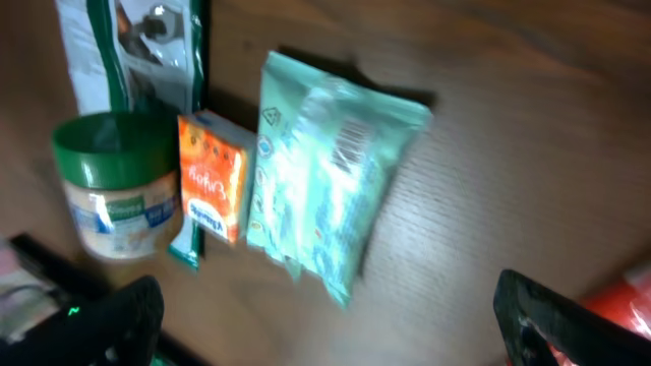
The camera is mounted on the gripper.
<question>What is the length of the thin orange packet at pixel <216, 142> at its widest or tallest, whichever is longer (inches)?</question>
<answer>About 3.2 inches</answer>
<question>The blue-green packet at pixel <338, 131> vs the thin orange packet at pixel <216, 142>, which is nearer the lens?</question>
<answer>The blue-green packet</answer>
